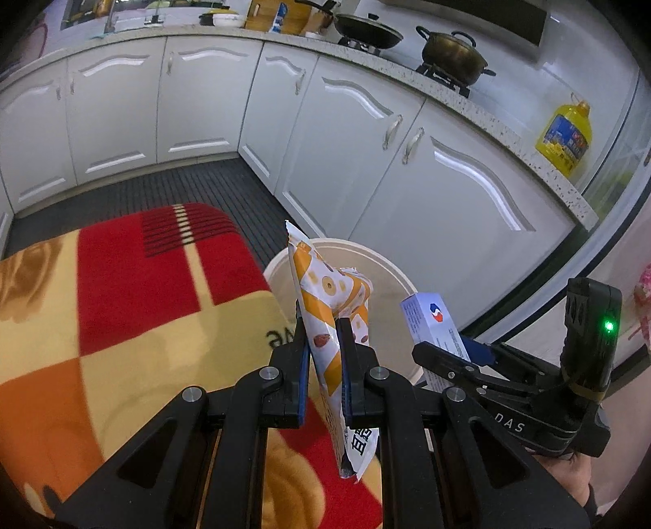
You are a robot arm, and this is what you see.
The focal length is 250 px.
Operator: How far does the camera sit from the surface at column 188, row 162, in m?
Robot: 1.111
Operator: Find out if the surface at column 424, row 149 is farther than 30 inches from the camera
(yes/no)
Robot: no
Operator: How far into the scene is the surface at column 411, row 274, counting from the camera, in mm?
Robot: 671
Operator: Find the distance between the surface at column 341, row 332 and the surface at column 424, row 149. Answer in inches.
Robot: 22.4
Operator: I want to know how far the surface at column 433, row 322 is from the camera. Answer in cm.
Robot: 18.0
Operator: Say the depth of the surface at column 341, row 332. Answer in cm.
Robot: 10.9
